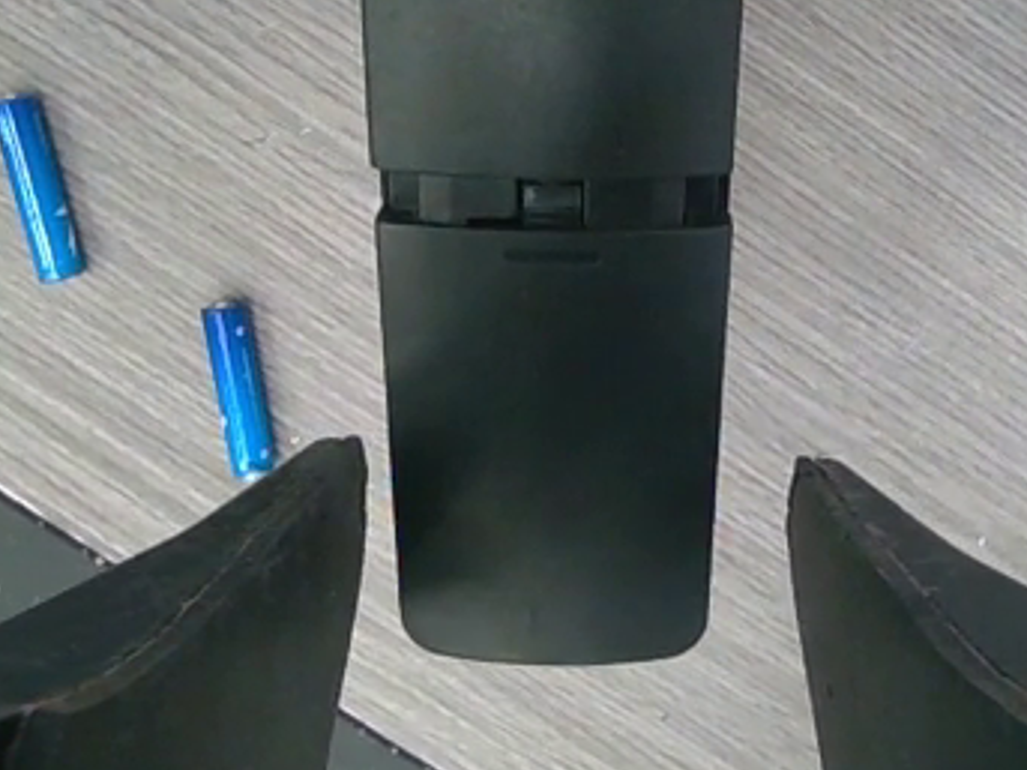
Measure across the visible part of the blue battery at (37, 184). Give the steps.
True span ≈ 4.3 cm
Endpoints: (12, 97), (65, 281)
Span in the image = √((65 - 12)² + (281 - 97)²) = 191 px
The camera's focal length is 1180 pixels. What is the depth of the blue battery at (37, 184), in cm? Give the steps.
Distance = focal length × true span / span in the image = 1180 × 4.3 / 191 = 26.6 cm
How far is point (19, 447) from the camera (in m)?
0.30
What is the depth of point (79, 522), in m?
0.30
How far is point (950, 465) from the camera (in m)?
0.28
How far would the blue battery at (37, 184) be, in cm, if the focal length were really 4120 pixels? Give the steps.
Distance = focal length × true span / span in the image = 4120 × 4.3 / 191 = 92.8 cm
